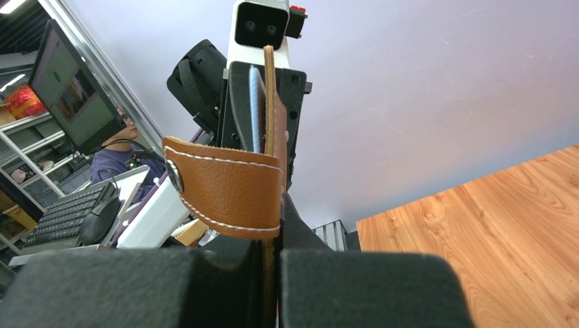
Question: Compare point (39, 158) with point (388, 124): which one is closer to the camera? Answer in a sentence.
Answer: Of point (388, 124) and point (39, 158), the one nearer the lens is point (388, 124).

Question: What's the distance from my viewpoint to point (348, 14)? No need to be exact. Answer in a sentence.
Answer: The depth of point (348, 14) is 58 centimetres.

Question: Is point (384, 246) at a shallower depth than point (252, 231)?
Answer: No

